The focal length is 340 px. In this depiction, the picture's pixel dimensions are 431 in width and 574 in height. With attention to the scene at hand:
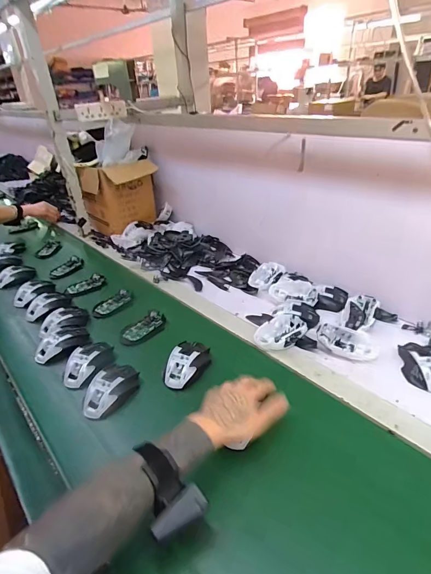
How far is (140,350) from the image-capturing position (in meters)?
0.746

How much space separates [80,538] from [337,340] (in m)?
0.549

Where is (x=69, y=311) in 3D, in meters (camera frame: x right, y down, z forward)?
(-0.359, 0.061, 0.831)

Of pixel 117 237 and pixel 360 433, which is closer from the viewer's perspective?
pixel 360 433

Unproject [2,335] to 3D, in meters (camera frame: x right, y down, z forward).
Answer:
(-0.492, 0.112, 0.781)

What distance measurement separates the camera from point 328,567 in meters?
0.563

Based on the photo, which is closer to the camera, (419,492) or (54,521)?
(54,521)

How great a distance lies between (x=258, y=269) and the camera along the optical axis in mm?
956

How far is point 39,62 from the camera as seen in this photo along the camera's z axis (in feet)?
3.482

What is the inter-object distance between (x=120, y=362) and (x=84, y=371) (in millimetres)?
70

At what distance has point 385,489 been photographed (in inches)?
23.39

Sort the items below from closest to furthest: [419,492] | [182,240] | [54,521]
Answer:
[54,521] < [419,492] < [182,240]

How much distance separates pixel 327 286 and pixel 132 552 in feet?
2.161

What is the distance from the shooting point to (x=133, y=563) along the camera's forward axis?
0.414m

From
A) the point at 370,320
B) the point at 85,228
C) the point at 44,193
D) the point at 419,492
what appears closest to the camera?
the point at 419,492

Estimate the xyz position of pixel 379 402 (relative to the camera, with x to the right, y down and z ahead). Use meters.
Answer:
(0.279, 0.196, 0.576)

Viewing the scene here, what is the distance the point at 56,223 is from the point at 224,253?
36.02 inches

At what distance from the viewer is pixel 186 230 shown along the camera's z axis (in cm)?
117.5

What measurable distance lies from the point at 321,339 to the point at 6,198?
206.4cm

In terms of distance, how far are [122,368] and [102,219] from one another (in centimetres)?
75.1

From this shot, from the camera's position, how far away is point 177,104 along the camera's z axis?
53.52 inches

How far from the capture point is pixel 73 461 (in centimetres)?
59.0

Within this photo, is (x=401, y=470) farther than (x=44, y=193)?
No
